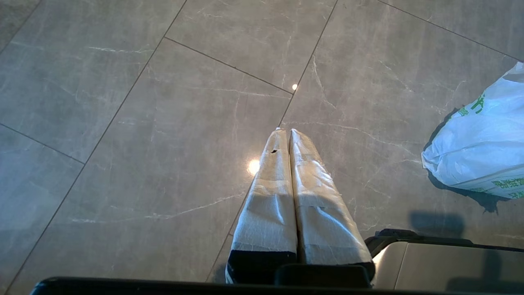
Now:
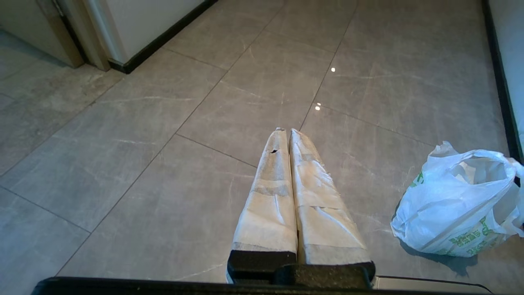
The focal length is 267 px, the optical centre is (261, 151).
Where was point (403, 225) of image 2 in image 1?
[436, 157]
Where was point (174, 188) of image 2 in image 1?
[169, 111]
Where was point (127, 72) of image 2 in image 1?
out of view
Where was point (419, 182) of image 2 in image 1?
[474, 110]
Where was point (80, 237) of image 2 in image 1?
[75, 168]
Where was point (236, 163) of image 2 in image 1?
[242, 78]
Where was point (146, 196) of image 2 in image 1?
[139, 121]
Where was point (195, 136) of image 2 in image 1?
[190, 41]
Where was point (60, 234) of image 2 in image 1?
[52, 164]
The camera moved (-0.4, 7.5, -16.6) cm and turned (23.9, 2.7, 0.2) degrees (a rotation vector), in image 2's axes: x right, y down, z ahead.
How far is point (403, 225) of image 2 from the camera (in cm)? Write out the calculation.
Same point in image 1: (436, 157)
Lens distortion: small
Corrected for the turn = (436, 157) rotated by (-23.9, -2.7, -0.2) degrees = (435, 274)
Disparity in y = 274 - 225 = 49 px
Pixels from centre = 274 - 151 = 123 px
Depth = (focal length * move down - pixels from centre * move ahead) / disparity = (267 * 7.5 - 123 * (-16.6)) / 49 = (2002.5 - (-2041.8)) / 49 = 4044.3 / 49 = 82.5 cm
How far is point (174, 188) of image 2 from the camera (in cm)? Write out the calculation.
Same point in image 1: (169, 111)
Lens distortion: small
Corrected for the turn = (169, 111) rotated by (-23.9, -2.7, -0.2) degrees = (152, 225)
Disparity in y = 225 - 188 = 37 px
Pixels from centre = 225 - 151 = 74 px
Depth = (focal length * move down - pixels from centre * move ahead) / disparity = (267 * 7.5 - 74 * (-16.6)) / 37 = (2002.5 - (-1228.4)) / 37 = 3230.9 / 37 = 87.3 cm
